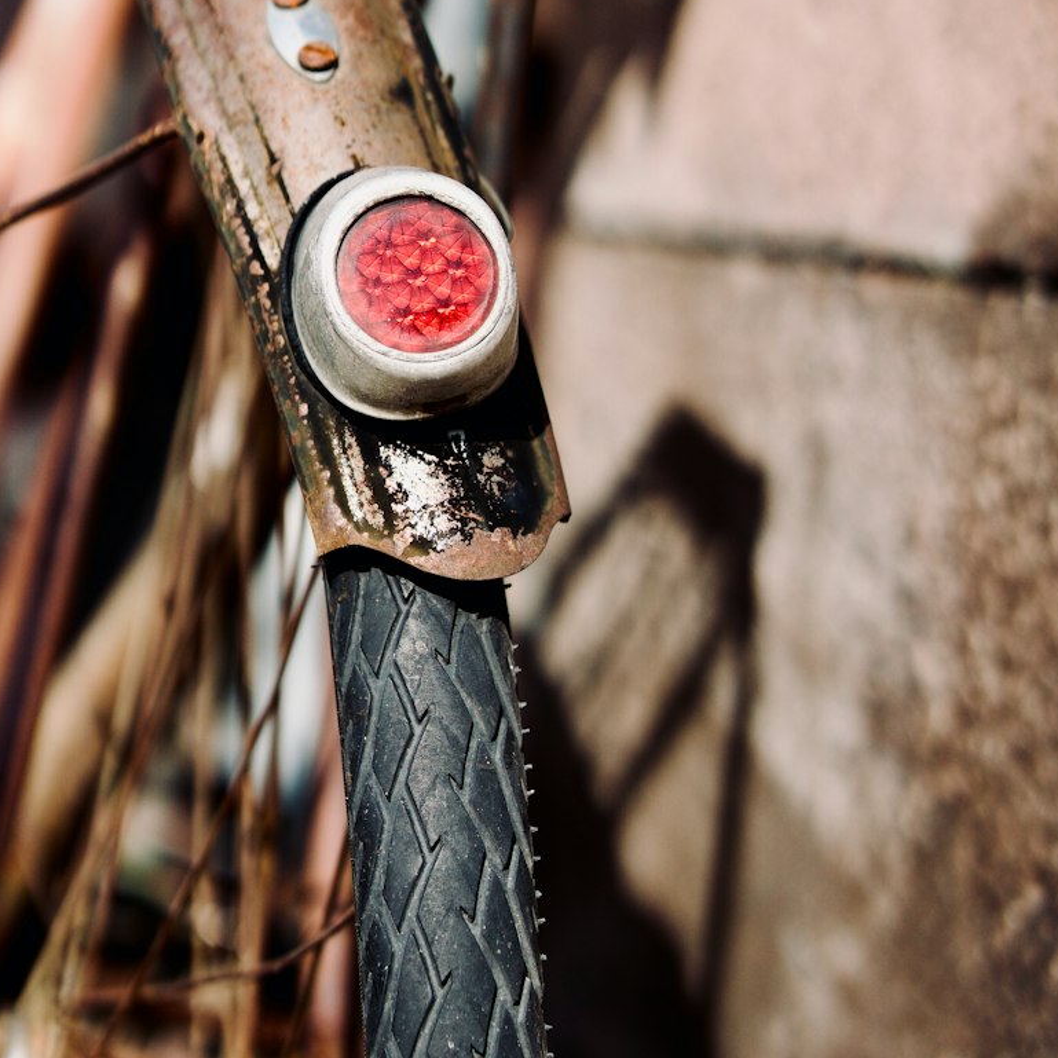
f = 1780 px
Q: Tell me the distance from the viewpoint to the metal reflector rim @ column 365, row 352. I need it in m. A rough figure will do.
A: Roughly 0.27 meters.
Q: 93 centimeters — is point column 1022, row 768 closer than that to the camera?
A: Yes.
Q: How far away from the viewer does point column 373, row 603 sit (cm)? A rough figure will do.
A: Roughly 27 centimeters.
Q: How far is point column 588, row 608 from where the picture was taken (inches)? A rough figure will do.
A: Roughly 21 inches.
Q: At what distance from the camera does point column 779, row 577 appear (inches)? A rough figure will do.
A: Roughly 18 inches.
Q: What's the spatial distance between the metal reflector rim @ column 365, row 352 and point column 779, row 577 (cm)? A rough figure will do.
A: Roughly 22 centimeters.
